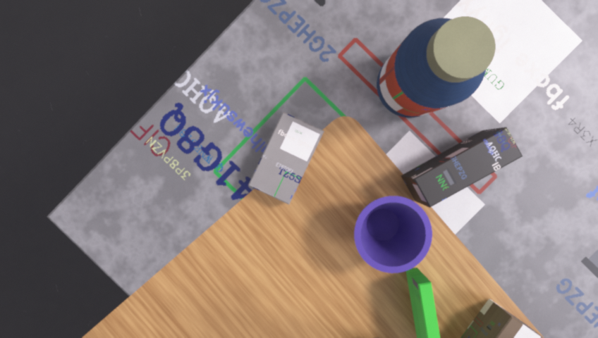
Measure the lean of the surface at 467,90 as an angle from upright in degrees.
27 deg.
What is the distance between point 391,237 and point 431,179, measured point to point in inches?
2.5 inches.
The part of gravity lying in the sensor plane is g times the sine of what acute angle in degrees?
2 deg.
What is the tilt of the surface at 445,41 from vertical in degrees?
90 deg.
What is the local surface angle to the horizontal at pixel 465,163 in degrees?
0 deg.
